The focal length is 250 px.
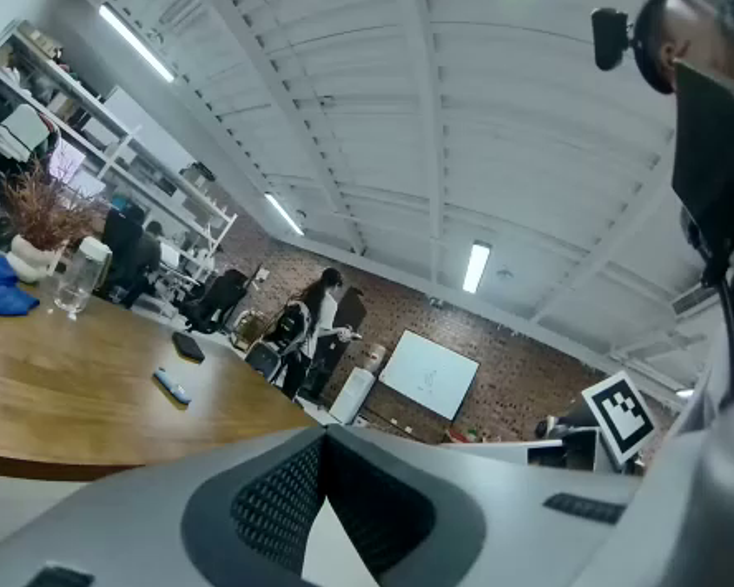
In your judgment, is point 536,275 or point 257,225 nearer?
point 536,275

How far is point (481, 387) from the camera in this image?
346.0 cm

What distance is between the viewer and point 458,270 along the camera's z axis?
389.0 cm

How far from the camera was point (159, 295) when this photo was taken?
3065mm

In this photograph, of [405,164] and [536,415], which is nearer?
[405,164]

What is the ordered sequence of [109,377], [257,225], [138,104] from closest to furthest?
[109,377] < [138,104] < [257,225]

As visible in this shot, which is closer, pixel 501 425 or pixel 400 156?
pixel 400 156

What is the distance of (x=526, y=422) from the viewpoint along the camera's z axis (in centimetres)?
315.3

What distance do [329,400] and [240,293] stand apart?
2.163 metres

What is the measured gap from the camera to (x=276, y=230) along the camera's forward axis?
4958 mm

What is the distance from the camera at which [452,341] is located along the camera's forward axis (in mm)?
3801

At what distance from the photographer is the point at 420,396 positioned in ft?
11.312

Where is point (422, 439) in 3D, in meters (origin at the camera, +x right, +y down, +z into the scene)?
(0.838, 2.025, 3.232)

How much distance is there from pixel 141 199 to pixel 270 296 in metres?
2.774

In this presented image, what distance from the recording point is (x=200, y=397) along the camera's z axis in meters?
0.402

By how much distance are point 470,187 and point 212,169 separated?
148.72 inches

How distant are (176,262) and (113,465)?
3.326 m

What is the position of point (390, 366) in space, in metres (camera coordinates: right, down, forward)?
(0.377, 1.085, 3.690)

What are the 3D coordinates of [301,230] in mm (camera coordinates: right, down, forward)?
(-1193, -1192, 4498)

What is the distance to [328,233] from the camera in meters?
4.837

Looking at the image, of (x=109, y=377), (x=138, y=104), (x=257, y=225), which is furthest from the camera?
(x=257, y=225)

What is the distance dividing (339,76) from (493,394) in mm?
4189

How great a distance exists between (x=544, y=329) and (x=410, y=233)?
2.560 metres
